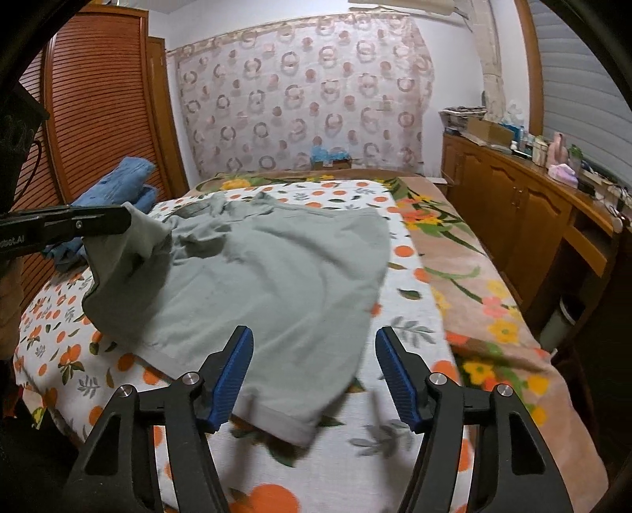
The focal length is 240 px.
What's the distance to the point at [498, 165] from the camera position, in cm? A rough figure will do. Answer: 104 centimetres
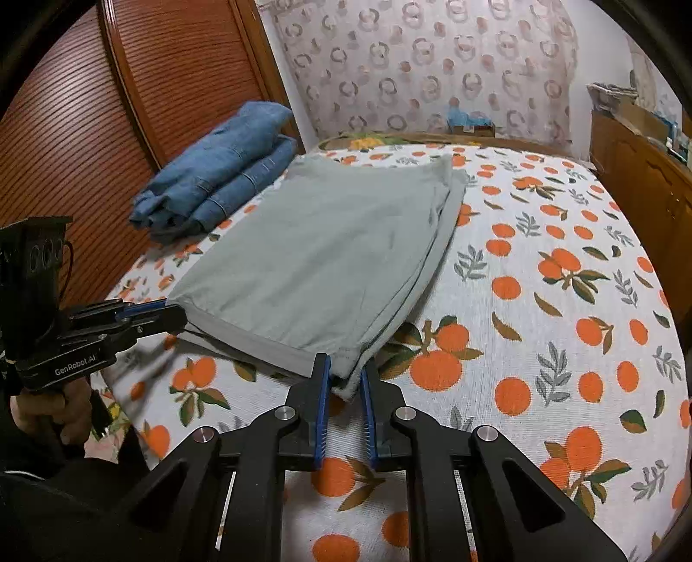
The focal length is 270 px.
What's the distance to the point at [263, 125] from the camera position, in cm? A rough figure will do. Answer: 35 centimetres
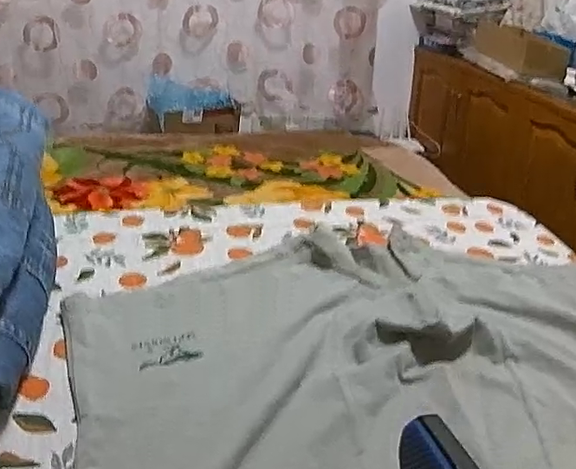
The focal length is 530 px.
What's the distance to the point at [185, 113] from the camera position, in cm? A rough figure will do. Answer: 189 centimetres
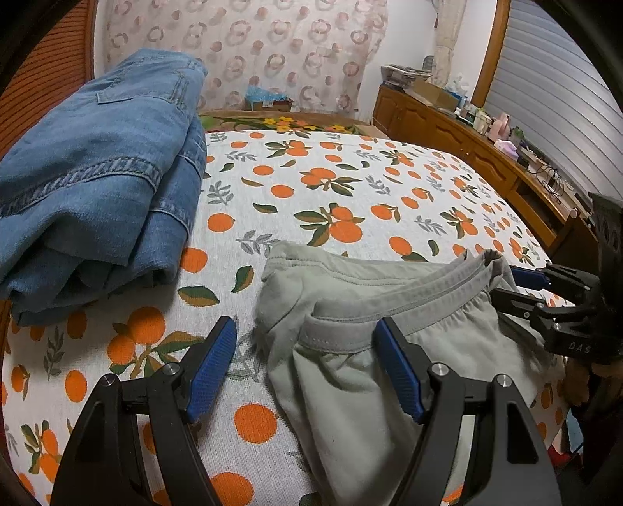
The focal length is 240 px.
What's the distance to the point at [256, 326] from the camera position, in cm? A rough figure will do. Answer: 12 centimetres
